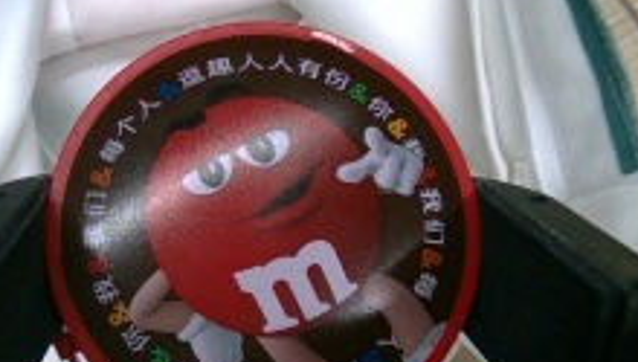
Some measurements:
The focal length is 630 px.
Of point (398, 192) and point (578, 105), the lower depth value goes to point (398, 192).
Point (88, 79) is at a depth of 10 in.
The range from the camera to the round red candy tin at (262, 236) is 4 in.
In camera coordinates, point (543, 105) has a depth of 8 in.
The Euclidean distance from point (543, 105) to the round red candy tin at (262, 236) measures 6 in.
The straight-line distance between point (126, 160) and point (88, 79) is 8 in.
Comparing how far point (126, 160) and point (561, 128) are from the camera, the farther is point (561, 128).
The segment joining point (398, 192) and point (561, 128) has a length of 5 in.
